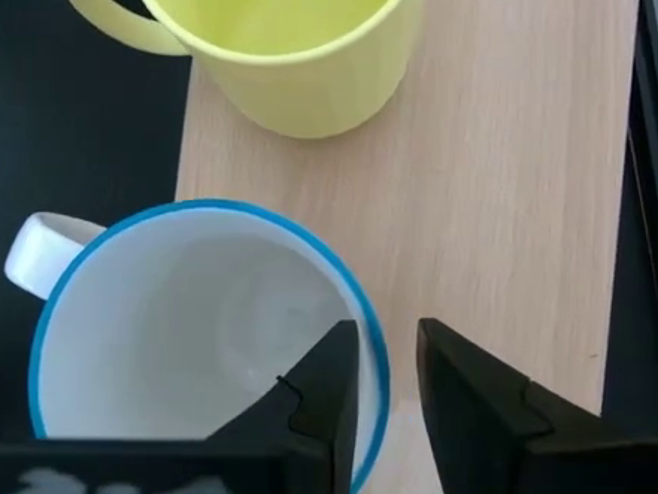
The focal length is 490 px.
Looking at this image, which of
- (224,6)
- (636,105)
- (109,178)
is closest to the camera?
(224,6)

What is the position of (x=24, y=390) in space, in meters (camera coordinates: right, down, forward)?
(-0.242, 0.114, 0.381)

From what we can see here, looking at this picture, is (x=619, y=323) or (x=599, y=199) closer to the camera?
(x=599, y=199)

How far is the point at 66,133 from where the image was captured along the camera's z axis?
39.5 centimetres

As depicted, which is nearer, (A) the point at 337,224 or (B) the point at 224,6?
(B) the point at 224,6

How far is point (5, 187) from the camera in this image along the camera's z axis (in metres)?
0.40

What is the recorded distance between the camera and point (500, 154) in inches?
8.52

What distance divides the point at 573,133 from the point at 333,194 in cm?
11.2

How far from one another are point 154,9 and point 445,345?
0.375 feet

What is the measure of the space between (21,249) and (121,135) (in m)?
0.29

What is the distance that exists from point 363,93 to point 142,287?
9.7cm

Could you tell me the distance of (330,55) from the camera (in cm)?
12.6

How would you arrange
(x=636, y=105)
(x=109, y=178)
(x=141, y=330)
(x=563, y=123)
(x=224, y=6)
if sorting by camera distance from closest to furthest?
(x=141, y=330) < (x=224, y=6) < (x=563, y=123) < (x=636, y=105) < (x=109, y=178)

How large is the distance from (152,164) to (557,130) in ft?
0.98

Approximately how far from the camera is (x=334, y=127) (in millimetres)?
192

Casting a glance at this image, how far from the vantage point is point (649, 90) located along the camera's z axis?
1.081 ft

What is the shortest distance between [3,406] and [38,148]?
0.686 ft

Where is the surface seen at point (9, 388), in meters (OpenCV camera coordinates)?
(-0.254, 0.113, 0.381)

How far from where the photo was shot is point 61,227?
0.433ft

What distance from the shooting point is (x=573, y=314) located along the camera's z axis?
20.6cm

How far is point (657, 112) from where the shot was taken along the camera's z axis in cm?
33.1

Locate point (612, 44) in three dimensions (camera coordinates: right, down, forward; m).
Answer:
(0.129, -0.092, 0.215)

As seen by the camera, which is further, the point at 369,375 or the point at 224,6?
the point at 224,6
